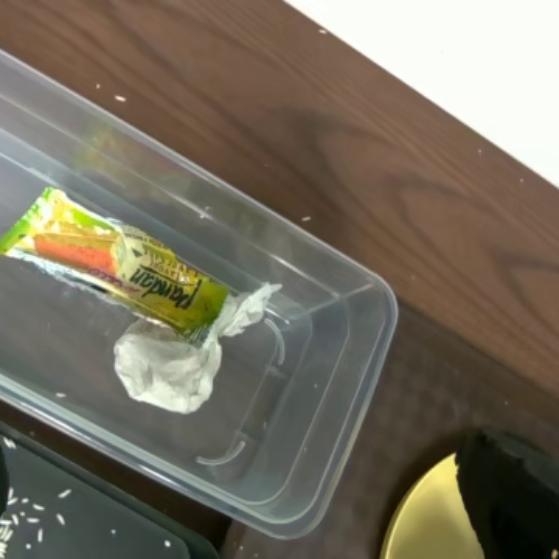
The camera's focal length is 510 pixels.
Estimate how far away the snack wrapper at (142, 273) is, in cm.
31.3
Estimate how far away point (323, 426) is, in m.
0.25
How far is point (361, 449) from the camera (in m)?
0.34
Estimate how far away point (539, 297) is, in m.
0.41
